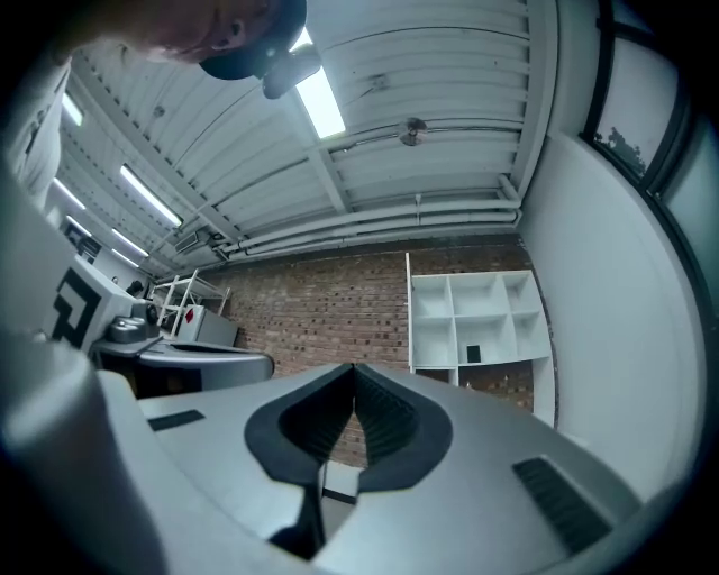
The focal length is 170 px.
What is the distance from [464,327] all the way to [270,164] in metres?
2.37

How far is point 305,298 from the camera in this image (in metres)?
1.83

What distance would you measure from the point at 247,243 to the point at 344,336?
1.77 metres

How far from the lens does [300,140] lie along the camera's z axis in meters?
1.05

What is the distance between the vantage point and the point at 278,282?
2.08 metres

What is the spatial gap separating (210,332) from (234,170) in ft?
6.05

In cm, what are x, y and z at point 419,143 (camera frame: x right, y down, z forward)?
(38.6, -89.7, 87.5)

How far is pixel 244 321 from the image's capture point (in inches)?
76.83

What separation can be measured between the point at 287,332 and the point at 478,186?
2541mm

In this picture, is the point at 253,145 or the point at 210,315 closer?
the point at 253,145

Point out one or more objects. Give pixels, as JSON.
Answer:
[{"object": "cabinet door", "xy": [409, 316]}]

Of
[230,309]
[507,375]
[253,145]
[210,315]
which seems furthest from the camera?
[230,309]

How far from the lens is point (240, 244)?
2040 millimetres

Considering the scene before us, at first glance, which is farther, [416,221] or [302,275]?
[302,275]

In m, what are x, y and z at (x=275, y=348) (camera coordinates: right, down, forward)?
(-0.896, 0.708, 1.644)

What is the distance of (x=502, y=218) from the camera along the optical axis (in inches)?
49.32

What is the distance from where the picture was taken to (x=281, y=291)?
1.99 metres

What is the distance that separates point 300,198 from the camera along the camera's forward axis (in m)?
1.82
